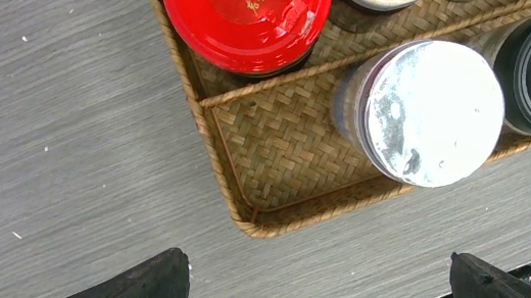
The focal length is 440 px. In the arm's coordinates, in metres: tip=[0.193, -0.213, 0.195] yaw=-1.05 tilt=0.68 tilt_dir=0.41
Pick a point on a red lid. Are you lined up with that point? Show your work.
Red lid: pixel (245, 4)
Where the gripper would land if it went straight down: (298, 182)
Offset right in the image ≈ -0.025 m
Offset up in the image ≈ 0.089 m
Image right, in the arm's axes = (cos(yaw), sin(yaw)) = (cos(-1.05), sin(-1.05)) = (0.498, -0.867)
Image up, in the arm's axes = (-sin(yaw), cos(yaw)) = (0.867, 0.498)
Move = offset right × image right + offset up × image up = -0.025 × (0.498, -0.867) + 0.089 × (0.867, 0.498) = (0.065, 0.066) m
New position = tip + move = (0.193, -0.213) + (0.065, 0.066) = (0.258, -0.147) m
Length of the move = √(0.065² + 0.066²) = 0.093 m
Lined up (within 0.02 m)? 0.093 ≥ 0.02, so no
